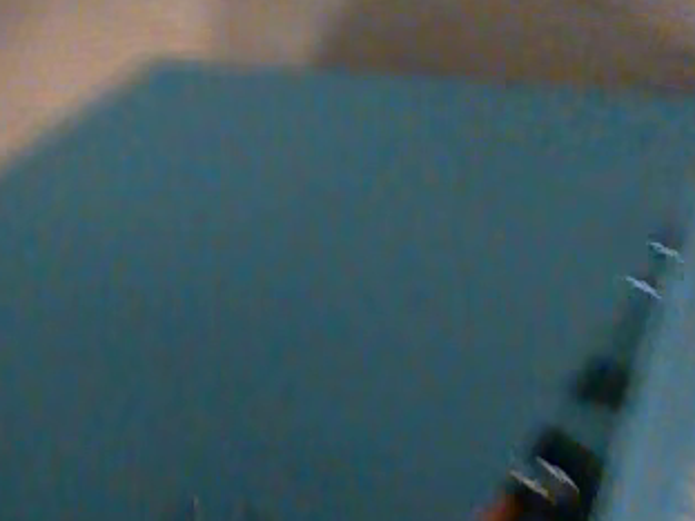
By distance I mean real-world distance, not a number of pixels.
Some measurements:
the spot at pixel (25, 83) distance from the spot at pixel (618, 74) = 15.7 in
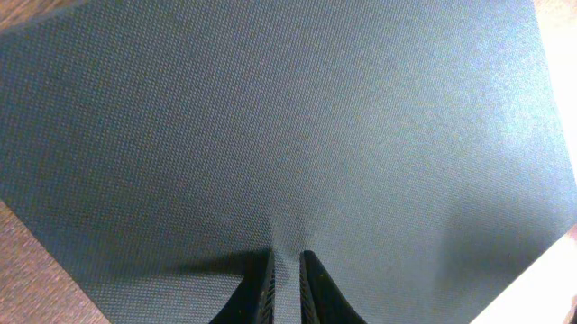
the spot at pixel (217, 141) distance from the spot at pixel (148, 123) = 0.7 in
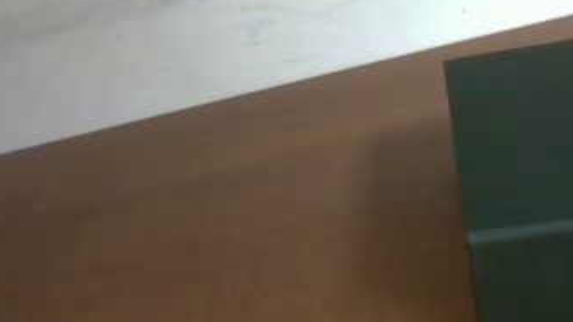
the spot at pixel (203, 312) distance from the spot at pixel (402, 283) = 5.0 in
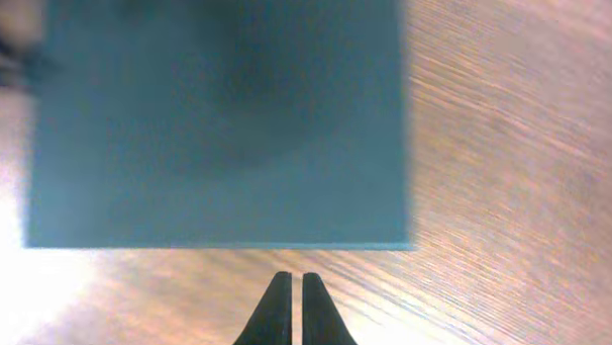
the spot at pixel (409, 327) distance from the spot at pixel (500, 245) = 3.6 in
